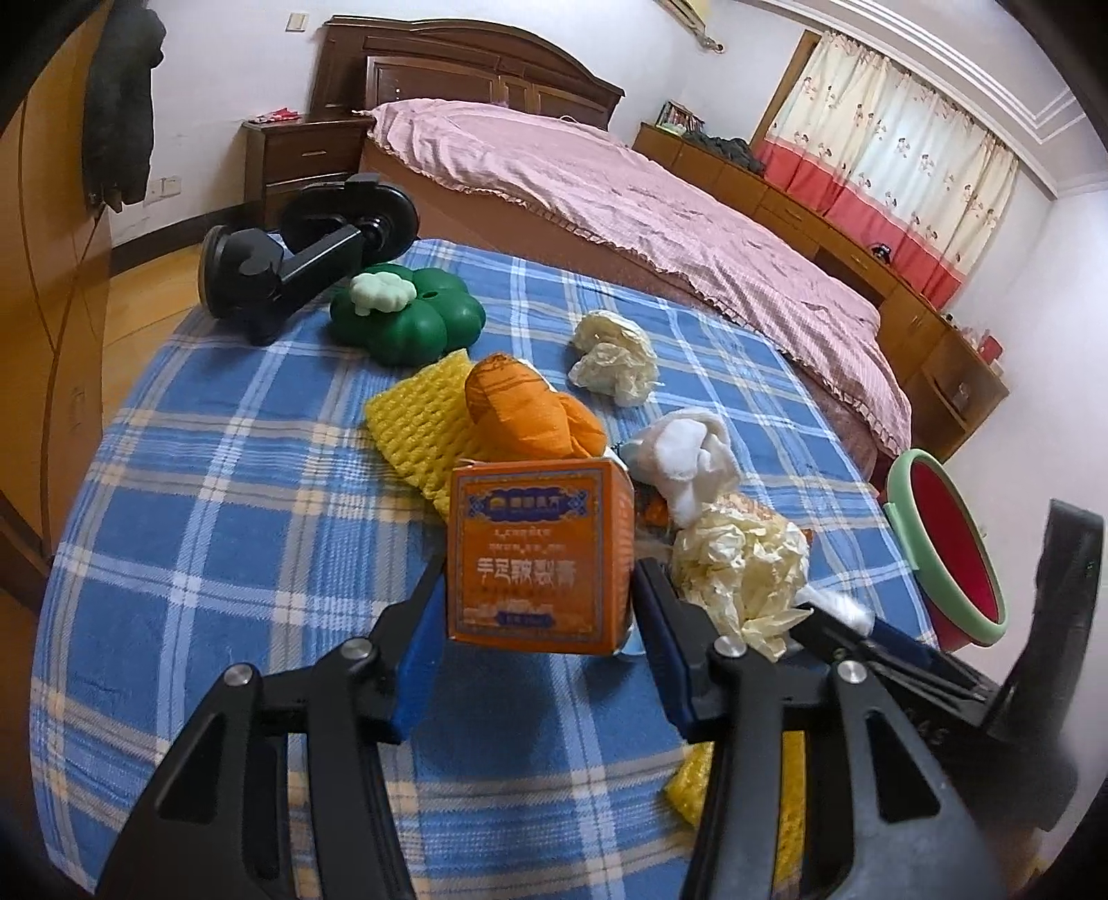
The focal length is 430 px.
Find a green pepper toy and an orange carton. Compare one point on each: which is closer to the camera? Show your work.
Green pepper toy: pixel (409, 317), depth ≈ 21.6 cm
Orange carton: pixel (540, 557), depth ≈ 9.9 cm
Compare the depths: 9.9 < 21.6
Closer: orange carton
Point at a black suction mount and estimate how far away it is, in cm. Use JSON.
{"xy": [355, 223], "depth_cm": 24.0}
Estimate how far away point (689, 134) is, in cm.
247.4
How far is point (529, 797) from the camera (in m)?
0.112
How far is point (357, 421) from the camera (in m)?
0.194
